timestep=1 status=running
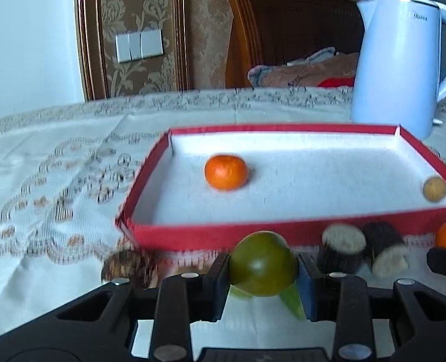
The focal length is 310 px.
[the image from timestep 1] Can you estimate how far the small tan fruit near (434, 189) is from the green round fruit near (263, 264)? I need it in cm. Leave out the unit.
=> 24.0
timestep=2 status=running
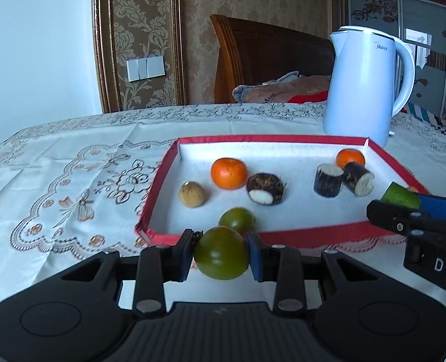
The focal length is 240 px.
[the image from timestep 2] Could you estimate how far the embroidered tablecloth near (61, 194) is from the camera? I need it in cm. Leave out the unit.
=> 28.4
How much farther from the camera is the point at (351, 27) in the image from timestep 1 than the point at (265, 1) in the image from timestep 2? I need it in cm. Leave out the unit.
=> 47.5
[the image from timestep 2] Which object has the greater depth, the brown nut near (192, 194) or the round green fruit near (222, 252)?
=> brown nut
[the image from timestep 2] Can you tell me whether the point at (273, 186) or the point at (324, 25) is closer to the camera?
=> point at (273, 186)
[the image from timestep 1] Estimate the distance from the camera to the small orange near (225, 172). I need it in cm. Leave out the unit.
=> 30.9
